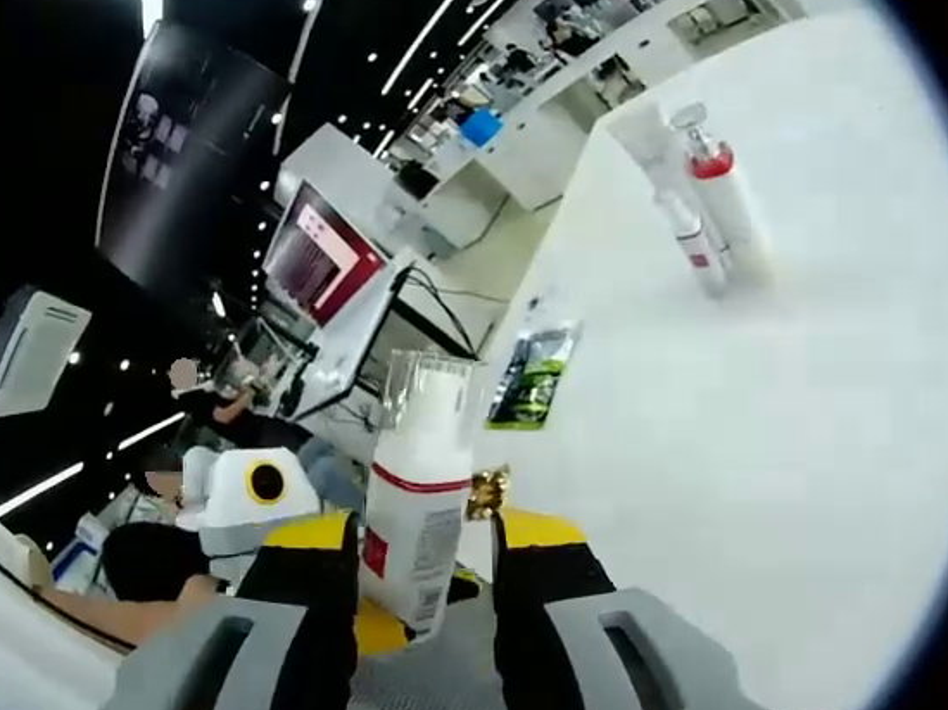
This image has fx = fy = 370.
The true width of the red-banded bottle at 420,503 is 3.0 centimetres.
